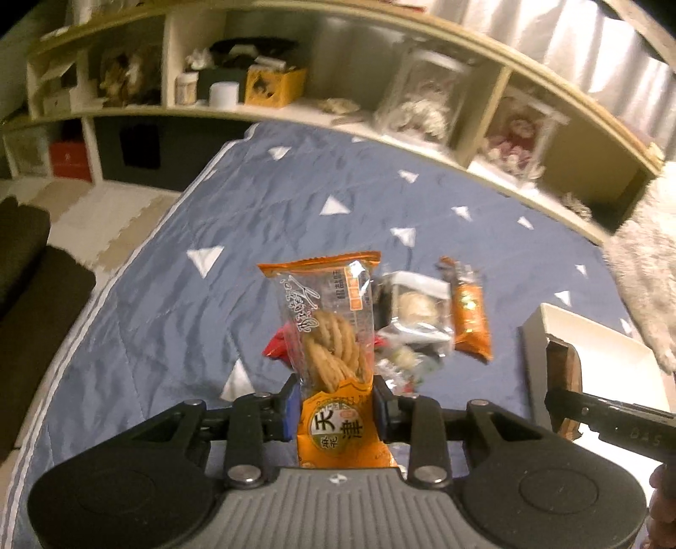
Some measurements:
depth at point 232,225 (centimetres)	34.6
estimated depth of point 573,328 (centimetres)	36.0
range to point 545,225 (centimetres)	54.2
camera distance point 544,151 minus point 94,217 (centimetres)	-14.7
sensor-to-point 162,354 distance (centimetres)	23.7
